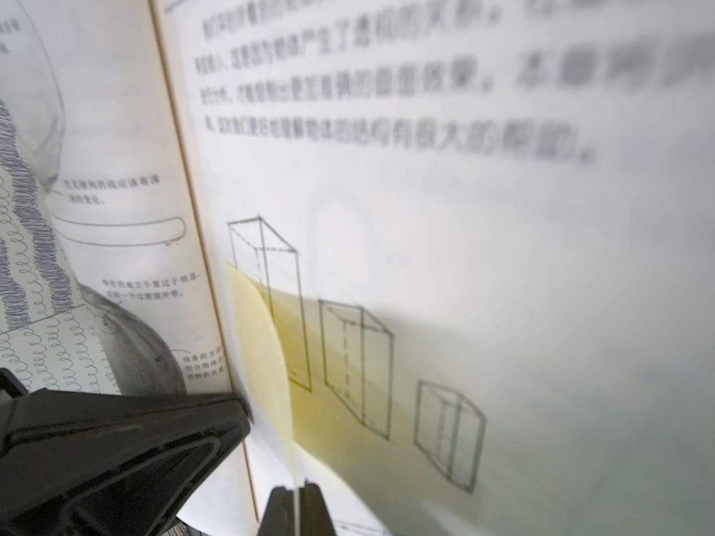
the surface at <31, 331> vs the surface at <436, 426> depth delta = 397 mm.
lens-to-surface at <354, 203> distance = 64 mm.
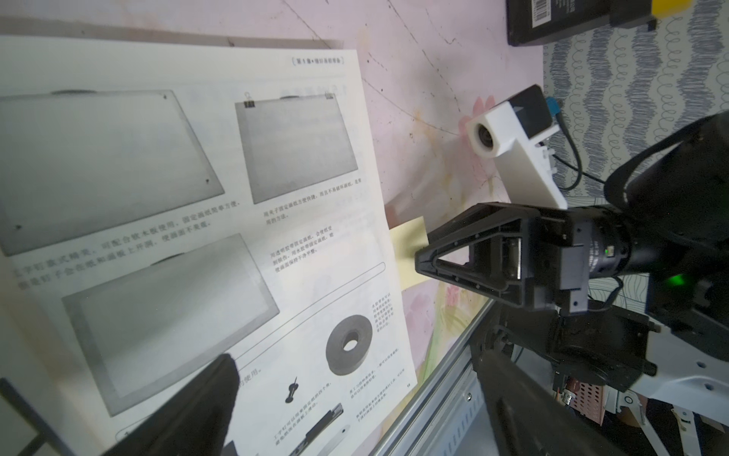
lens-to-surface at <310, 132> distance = 151 mm.
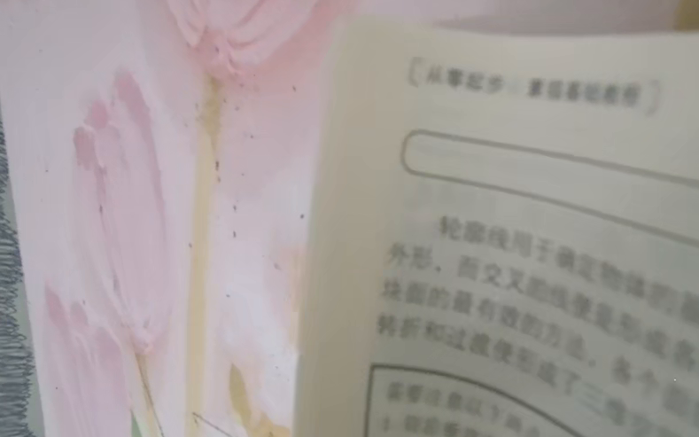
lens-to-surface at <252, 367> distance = 177 mm.
